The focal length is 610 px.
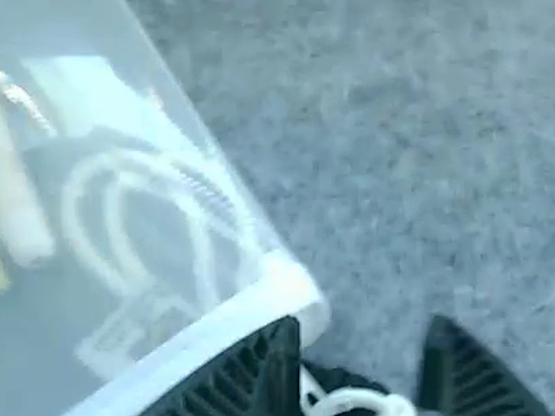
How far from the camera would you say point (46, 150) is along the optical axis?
20.3cm

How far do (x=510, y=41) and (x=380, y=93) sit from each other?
0.161 feet

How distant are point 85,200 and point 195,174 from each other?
0.111ft

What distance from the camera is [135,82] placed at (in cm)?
21.0

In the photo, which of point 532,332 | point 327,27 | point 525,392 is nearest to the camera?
point 525,392

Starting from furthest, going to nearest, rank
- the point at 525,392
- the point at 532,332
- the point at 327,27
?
the point at 327,27
the point at 532,332
the point at 525,392

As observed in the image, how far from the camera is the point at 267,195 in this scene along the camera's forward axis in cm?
18.7

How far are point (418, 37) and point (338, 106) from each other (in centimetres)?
3.9

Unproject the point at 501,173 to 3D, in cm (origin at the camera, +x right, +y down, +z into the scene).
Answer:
(6.8, -1.1, 18.2)

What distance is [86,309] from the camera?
181 millimetres

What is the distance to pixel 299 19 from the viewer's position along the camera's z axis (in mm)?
214

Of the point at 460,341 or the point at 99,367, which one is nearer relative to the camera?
the point at 460,341

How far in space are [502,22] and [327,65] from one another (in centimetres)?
6.3

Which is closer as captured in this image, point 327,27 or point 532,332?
point 532,332

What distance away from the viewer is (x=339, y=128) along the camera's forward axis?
0.638 ft

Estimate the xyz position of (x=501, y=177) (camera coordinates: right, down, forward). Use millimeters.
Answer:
(68, -9, 181)

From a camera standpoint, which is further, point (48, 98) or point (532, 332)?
point (48, 98)

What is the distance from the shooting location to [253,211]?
0.611ft

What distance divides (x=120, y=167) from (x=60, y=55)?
50 mm

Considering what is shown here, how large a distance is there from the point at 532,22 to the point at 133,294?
0.516 ft

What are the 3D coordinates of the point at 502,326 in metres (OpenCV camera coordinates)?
(0.062, 0.033, 0.162)

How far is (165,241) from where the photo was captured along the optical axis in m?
0.187

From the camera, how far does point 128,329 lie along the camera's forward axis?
17.7 cm
